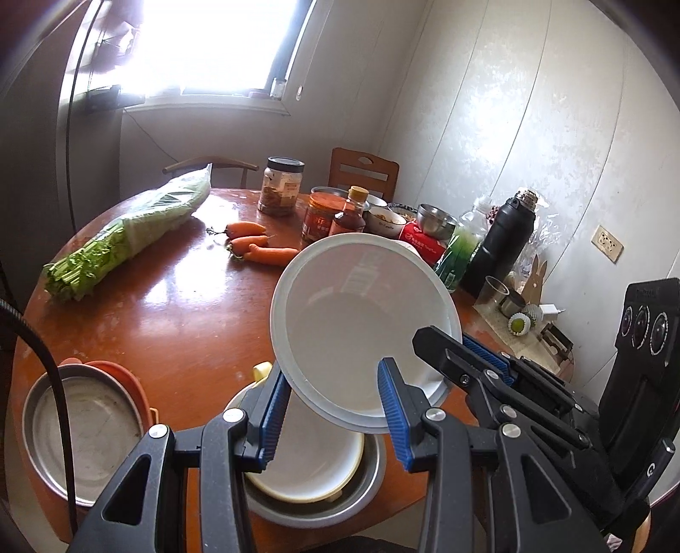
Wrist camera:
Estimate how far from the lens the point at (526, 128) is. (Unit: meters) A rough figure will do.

It's about 0.66 m away.

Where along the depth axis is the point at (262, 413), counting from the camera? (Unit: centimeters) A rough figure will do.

Maybe 8 cm.

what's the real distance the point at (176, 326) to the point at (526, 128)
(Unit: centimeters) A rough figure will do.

Roughly 124 cm in a straight line.

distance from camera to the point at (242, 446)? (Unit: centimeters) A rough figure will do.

Approximately 7 cm.

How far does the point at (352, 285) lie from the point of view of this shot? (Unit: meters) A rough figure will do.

Close to 0.16 m.

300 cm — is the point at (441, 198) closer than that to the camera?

Yes

